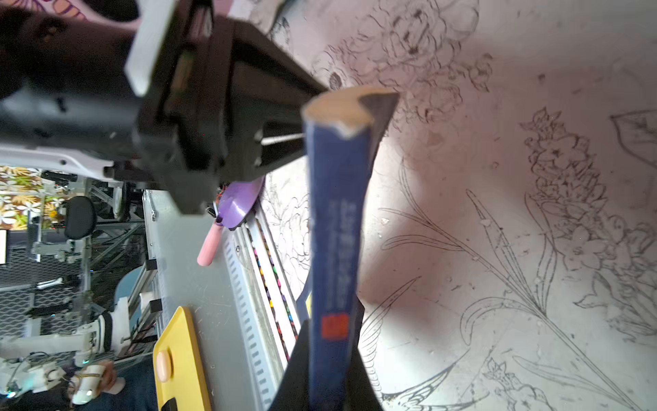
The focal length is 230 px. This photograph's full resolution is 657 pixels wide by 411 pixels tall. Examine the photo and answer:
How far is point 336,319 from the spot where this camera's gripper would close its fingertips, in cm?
5.0

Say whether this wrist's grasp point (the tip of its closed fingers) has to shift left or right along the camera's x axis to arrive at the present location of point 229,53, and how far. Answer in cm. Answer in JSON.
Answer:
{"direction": "left", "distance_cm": 4.3}

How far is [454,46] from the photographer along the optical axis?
18.0 centimetres

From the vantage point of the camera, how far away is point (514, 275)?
0.493 feet

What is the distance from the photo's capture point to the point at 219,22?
111mm

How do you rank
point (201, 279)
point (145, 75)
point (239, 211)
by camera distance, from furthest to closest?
point (201, 279) → point (239, 211) → point (145, 75)

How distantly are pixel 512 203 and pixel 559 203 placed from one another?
0.072ft

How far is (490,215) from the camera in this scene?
160 millimetres

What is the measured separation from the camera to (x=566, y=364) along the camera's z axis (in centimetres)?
13.4

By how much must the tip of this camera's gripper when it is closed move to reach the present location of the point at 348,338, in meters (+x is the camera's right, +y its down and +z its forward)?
(0.006, -0.020, -0.040)

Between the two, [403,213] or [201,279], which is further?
[201,279]

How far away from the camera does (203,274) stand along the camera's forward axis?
0.46 m

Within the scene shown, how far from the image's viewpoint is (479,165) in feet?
0.54

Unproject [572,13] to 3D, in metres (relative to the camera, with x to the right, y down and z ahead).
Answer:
(0.151, -0.105, 0.138)

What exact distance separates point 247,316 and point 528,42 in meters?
0.41

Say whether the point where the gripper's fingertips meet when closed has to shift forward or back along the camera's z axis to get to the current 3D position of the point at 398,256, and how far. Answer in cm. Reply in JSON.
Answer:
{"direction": "forward", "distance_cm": 10.4}

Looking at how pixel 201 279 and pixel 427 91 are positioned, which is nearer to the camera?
pixel 427 91

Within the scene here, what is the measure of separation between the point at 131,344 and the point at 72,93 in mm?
961

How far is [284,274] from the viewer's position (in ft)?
1.01

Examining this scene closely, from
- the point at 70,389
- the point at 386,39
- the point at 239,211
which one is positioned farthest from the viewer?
the point at 70,389

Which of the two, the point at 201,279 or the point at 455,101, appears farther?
the point at 201,279

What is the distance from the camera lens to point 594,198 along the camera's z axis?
0.425 ft

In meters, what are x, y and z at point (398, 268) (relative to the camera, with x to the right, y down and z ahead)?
(0.065, 0.054, 0.199)

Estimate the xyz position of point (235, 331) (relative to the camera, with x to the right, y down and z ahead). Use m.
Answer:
(-0.142, 0.196, 0.374)

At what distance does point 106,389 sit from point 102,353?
0.13 metres

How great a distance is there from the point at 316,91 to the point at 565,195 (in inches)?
6.21

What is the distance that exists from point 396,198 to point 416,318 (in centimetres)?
9.3
